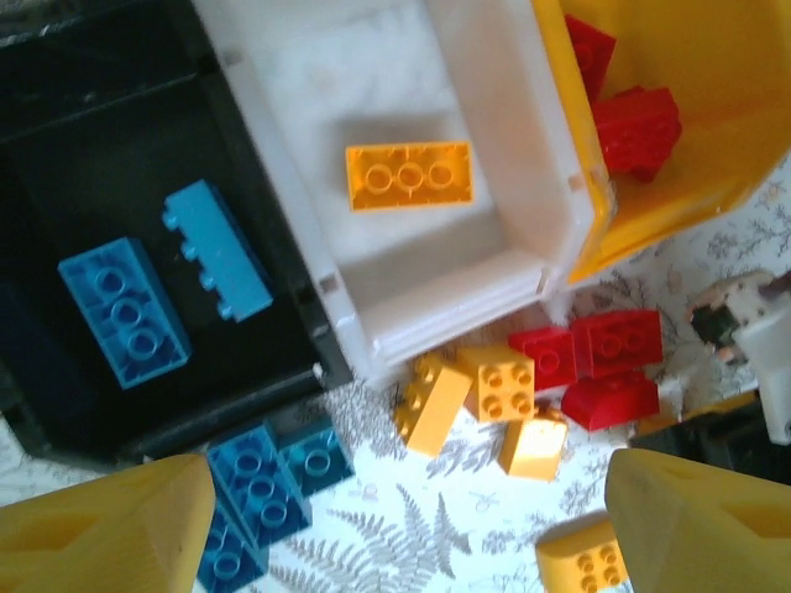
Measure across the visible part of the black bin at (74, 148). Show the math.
Physical size ~ 17.7 cm
Edges: (27, 37), (198, 444)
Apparent size = sqrt((198 - 27)**2 + (444 - 37)**2) = 441 px
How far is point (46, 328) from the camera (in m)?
0.208
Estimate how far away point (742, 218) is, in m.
0.312
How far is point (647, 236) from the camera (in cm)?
25.9
